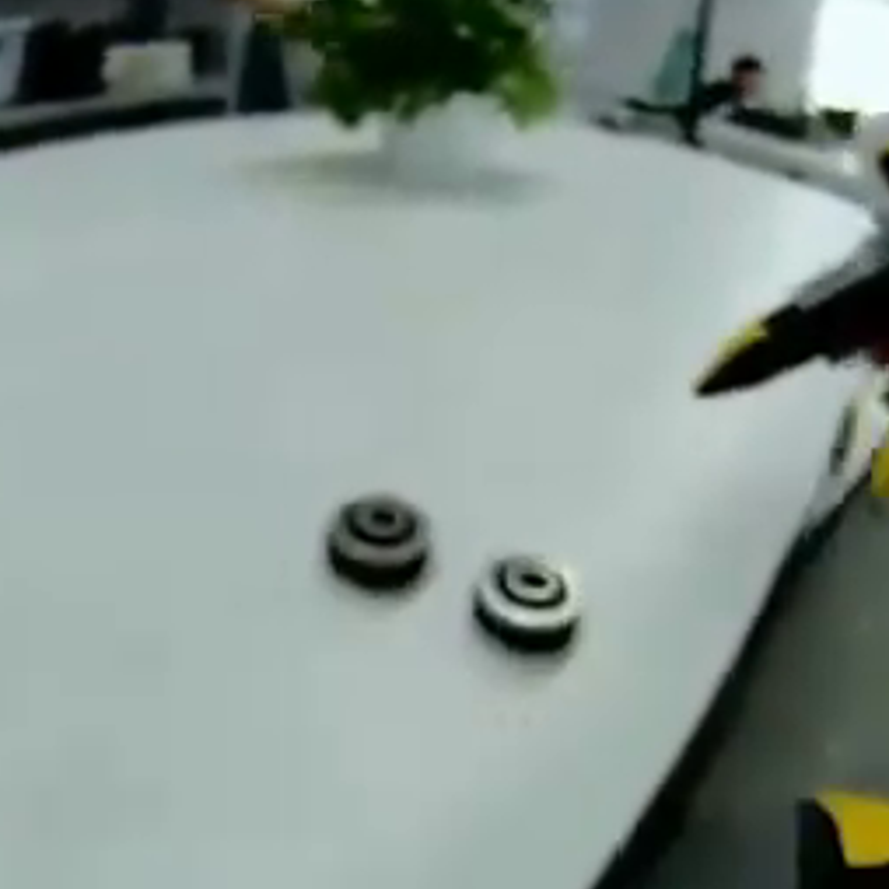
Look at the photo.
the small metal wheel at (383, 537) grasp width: 4 centimeters
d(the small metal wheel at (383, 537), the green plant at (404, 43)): 73 centimeters
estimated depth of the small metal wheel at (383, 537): 29 centimeters
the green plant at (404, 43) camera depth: 79 centimeters
